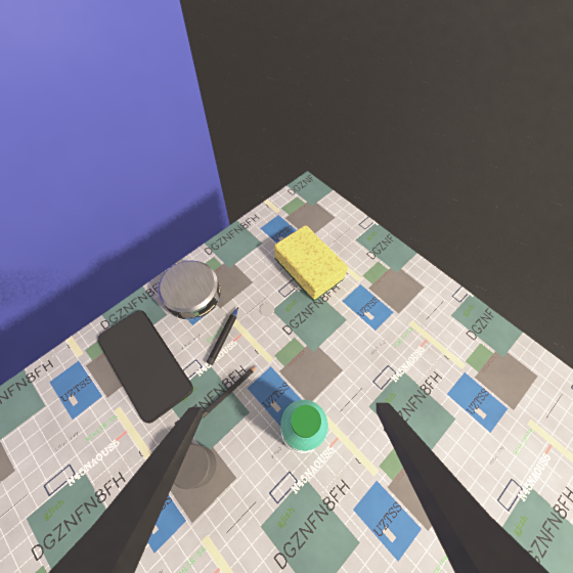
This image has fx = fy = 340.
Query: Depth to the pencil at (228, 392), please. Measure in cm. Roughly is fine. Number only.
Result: 45
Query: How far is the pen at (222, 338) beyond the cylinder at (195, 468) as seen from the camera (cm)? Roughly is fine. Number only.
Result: 11
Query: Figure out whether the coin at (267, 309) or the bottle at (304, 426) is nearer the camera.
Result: bottle
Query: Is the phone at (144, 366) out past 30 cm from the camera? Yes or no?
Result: Yes.
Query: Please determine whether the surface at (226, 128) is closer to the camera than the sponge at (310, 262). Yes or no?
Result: No.
